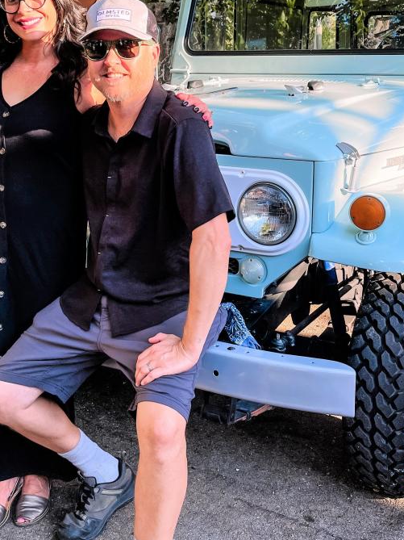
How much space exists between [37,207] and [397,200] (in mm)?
1192

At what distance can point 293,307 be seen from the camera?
321cm

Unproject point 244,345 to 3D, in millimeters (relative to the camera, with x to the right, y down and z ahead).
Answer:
(143, 249, 2701)

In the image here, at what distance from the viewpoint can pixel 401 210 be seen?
2.60 meters

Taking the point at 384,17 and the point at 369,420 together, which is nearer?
the point at 369,420

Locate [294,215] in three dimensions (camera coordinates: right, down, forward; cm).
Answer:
(32, -19, 272)

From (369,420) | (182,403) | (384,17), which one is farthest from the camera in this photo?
(384,17)

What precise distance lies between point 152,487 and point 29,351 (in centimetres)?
58

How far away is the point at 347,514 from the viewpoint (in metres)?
2.84

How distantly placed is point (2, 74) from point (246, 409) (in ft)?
4.66

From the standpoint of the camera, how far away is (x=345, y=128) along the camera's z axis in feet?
9.40

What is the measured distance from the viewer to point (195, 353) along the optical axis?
7.05 feet

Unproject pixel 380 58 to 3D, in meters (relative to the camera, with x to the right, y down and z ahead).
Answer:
(0.87, -1.03, 3.78)

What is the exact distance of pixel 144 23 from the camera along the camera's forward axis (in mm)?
2096

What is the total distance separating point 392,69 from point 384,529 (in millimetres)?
2111

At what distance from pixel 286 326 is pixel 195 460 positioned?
5.37 ft

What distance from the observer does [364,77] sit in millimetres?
3776

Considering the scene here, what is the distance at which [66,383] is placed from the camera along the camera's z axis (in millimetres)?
2445

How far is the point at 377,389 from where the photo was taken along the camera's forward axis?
8.56 feet

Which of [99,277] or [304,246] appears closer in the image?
[99,277]

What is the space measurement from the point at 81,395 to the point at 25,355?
4.33 ft

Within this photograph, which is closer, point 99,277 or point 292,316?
point 99,277

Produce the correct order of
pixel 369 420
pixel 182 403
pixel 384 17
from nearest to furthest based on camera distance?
pixel 182 403, pixel 369 420, pixel 384 17
